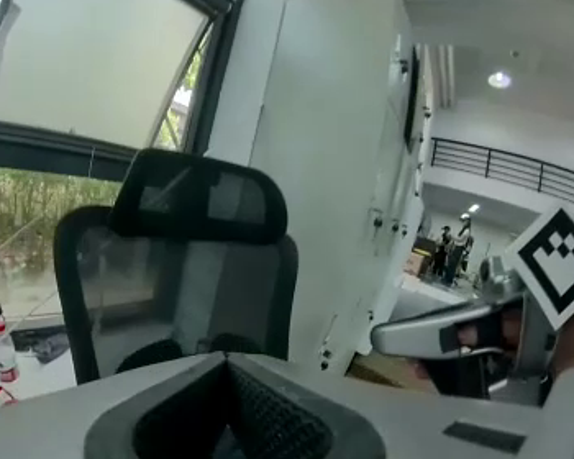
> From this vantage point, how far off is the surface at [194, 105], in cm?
~87.2 centimeters
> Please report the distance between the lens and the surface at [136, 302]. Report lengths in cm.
~35.0 centimeters
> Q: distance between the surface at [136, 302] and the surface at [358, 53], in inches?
~32.2 inches
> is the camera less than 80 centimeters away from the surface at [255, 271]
Yes
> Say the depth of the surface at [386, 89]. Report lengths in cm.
~59.3 centimeters
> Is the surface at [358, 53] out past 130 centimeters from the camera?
No
